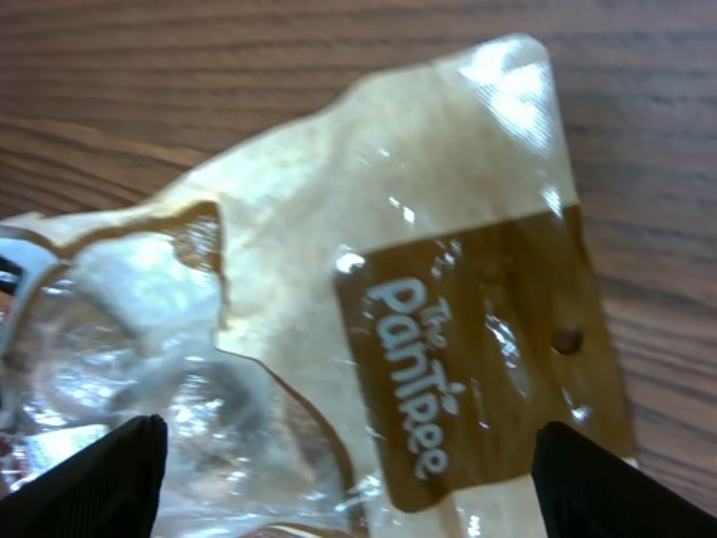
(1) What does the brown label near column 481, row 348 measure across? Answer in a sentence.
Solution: The real width of the brown label near column 481, row 348 is roughly 0.07 metres.
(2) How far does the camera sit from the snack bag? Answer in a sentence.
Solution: The distance from the camera to the snack bag is 0.14 metres.
